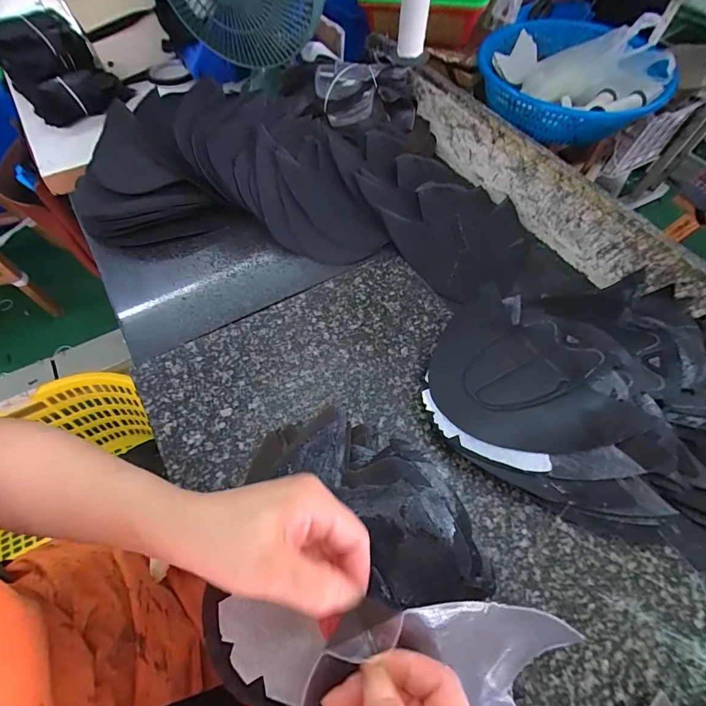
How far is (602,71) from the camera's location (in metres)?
1.00

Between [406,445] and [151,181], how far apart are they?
0.44 metres

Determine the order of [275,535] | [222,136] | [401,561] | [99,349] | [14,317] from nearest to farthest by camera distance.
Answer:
[275,535], [401,561], [222,136], [99,349], [14,317]

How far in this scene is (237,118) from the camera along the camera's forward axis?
482mm

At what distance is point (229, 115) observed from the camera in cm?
48.3

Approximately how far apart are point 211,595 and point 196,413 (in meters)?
0.16

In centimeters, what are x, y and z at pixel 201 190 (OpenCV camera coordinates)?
(-19.5, -20.9, 47.7)

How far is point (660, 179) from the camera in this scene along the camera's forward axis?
144.7 centimetres

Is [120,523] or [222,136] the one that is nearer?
[120,523]

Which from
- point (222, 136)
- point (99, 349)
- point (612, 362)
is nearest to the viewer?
point (612, 362)

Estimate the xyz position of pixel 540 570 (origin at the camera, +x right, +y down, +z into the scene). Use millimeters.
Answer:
(151, 177, 348)

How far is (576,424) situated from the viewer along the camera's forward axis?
1.232 ft

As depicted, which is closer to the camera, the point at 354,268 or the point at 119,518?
the point at 119,518

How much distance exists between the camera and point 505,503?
371 mm

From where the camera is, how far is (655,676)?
321 mm

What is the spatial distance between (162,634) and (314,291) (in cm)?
37.5

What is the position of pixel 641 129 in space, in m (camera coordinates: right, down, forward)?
(0.838, -0.661, 1.205)

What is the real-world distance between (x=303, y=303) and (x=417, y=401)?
17.1cm

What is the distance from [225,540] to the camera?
21.5cm

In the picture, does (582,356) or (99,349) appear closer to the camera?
(582,356)

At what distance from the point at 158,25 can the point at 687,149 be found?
5.197ft

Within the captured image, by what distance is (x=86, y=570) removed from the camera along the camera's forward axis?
36.8cm

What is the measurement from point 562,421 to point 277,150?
455mm
